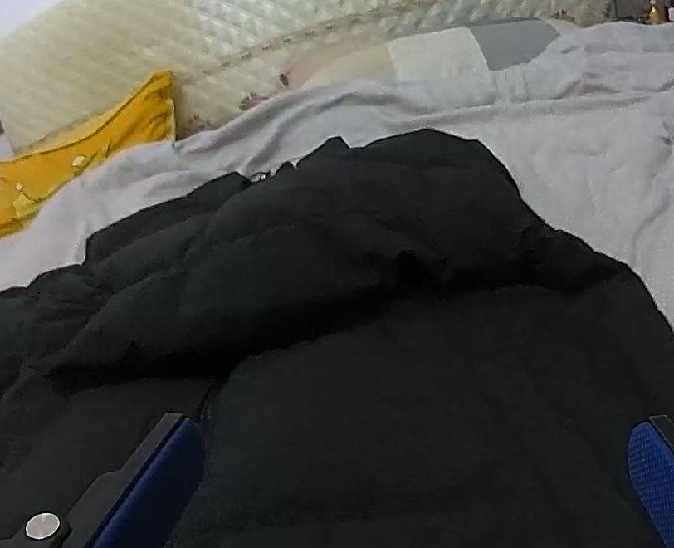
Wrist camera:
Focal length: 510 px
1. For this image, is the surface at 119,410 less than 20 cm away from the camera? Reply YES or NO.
NO.
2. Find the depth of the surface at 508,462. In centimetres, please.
20.9 cm.
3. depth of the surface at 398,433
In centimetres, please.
23.9 cm.
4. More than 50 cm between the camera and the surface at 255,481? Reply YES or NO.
NO.
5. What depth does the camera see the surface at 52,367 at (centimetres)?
36.2 cm.
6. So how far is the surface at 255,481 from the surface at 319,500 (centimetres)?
3.7 cm.
